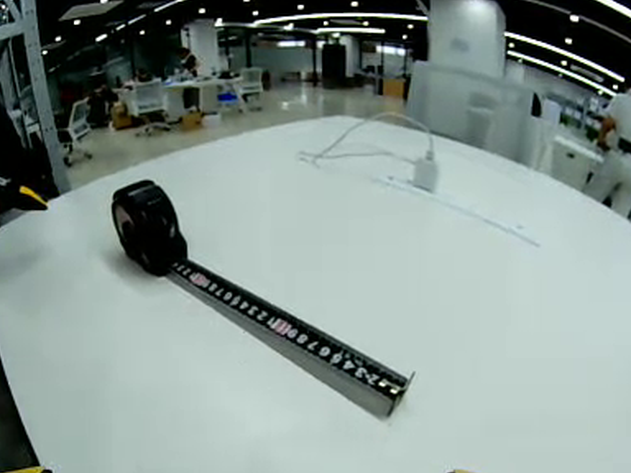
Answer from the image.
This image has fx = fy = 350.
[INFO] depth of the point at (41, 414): 158 millimeters
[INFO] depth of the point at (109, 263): 329 millimeters
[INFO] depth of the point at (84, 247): 366 millimeters
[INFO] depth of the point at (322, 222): 398 millimeters
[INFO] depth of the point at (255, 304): 269 millimeters
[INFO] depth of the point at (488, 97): 992 millimeters
